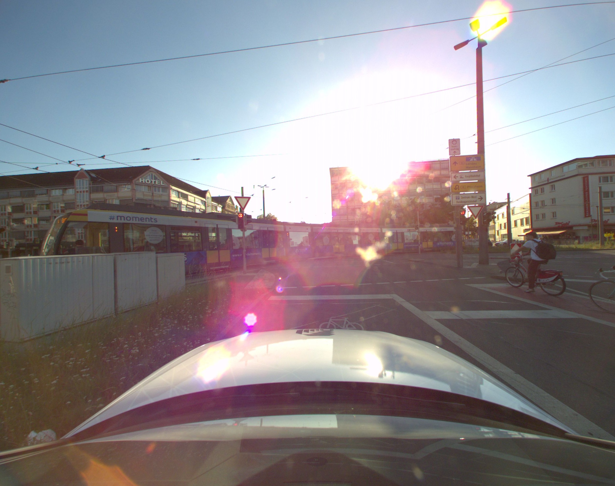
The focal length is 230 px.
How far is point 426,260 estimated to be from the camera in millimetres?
17190

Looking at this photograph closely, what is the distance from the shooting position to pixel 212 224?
499 inches

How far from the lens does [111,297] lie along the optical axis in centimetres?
405

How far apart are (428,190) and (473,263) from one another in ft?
143

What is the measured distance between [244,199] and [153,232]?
14.0 feet

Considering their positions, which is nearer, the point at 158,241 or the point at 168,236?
the point at 158,241

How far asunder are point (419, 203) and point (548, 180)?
2843cm

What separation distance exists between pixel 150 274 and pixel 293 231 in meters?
14.4

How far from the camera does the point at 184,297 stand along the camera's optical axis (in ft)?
16.4

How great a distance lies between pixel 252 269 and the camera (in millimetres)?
14216

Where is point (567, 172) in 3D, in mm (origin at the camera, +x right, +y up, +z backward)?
(50025, 13316, -44985)

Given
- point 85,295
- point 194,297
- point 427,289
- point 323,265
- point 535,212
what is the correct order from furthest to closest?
point 535,212
point 323,265
point 427,289
point 194,297
point 85,295

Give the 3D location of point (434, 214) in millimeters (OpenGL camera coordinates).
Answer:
(28024, 6161, -52789)

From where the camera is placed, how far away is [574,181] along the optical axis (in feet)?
144

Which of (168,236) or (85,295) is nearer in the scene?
(85,295)

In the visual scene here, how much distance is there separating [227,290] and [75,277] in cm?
280

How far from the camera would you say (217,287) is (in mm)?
5509

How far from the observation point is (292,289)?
759cm

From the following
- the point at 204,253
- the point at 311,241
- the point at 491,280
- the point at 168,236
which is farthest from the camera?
the point at 311,241

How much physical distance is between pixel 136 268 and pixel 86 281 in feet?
2.85

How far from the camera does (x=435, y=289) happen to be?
23.6 feet

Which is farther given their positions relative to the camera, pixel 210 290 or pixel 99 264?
pixel 210 290

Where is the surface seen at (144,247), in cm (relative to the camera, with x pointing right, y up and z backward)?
(-715, -25, -986)
